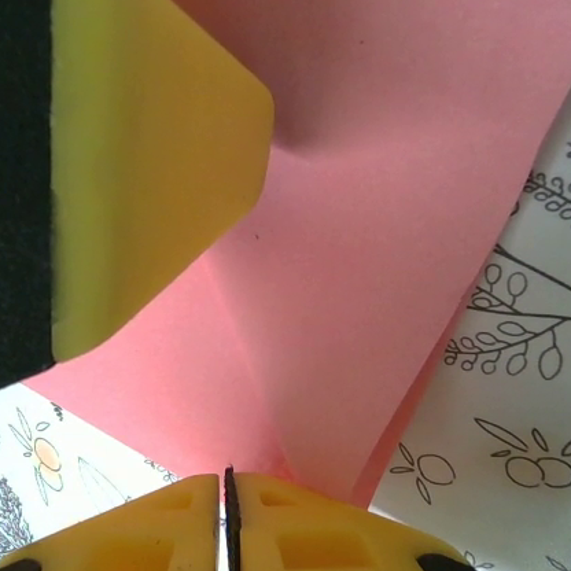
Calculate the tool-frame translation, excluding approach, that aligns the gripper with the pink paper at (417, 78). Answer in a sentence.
Lining up the fingers on the pink paper at (417, 78) means moving them 25 mm to the right and 68 mm up.
